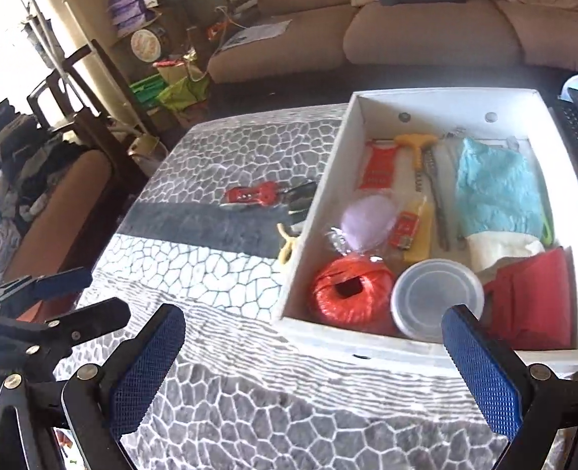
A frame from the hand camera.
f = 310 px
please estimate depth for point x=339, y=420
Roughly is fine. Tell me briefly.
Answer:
The depth is 298 mm.
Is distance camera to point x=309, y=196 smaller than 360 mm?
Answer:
no
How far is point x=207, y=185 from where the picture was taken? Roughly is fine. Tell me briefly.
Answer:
Approximately 617 mm.
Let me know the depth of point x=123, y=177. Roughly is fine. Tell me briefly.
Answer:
Around 1097 mm.
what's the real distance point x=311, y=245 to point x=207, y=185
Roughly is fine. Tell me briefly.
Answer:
Estimated: 357 mm.
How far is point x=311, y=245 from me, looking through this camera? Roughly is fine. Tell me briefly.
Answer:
335 mm or so.
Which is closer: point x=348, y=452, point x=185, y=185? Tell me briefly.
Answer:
Point x=348, y=452 sits closer.
